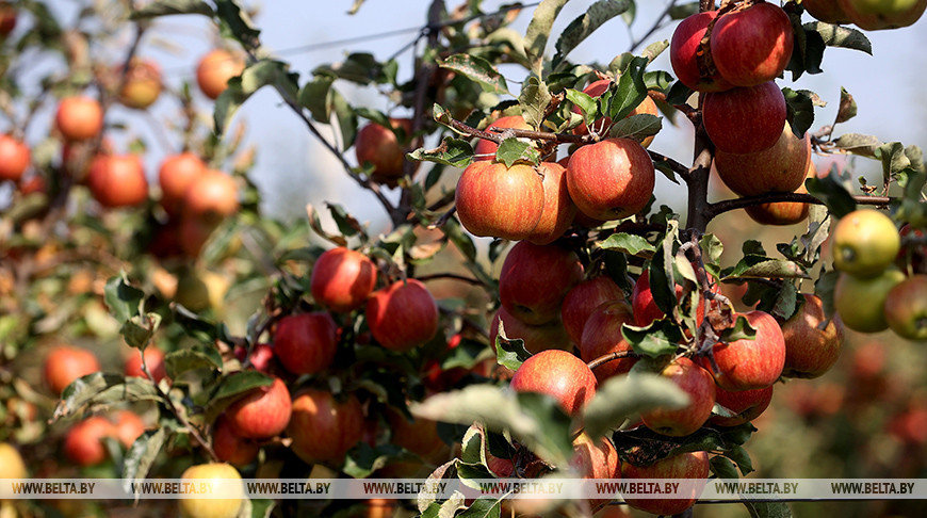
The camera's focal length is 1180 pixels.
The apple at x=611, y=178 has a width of 75 mm.
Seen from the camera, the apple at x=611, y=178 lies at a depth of 997 mm.
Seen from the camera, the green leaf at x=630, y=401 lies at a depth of 767 mm.
